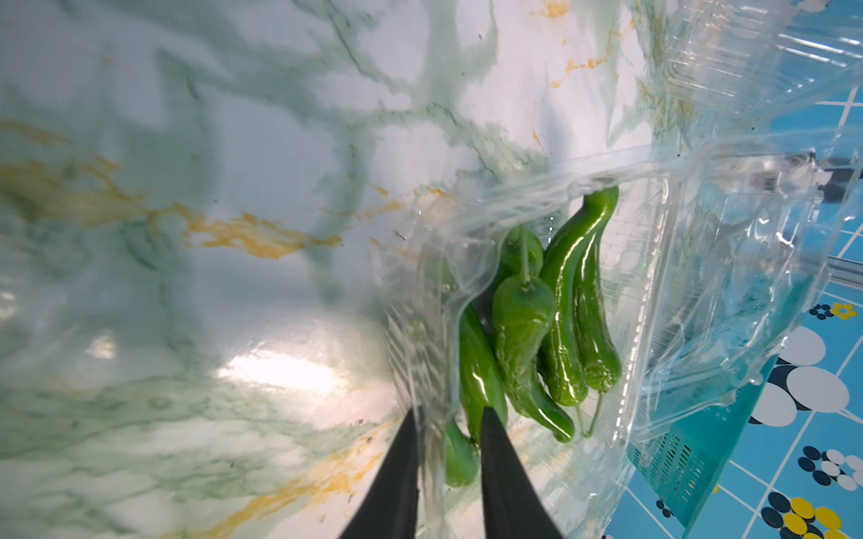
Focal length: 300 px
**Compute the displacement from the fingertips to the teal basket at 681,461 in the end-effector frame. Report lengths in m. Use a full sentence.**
In the tool frame, the teal basket at 681,461 is offset from the fingertips by 0.293 m right, 0.299 m down and 0.163 m forward.

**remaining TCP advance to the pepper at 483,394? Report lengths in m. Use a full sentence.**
The forward distance from the fingertips along the approach axis to the pepper at 483,394 is 0.026 m.

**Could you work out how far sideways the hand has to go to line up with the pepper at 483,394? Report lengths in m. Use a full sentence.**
The TCP must translate sideways to align with the pepper at 483,394, by 0.016 m right.

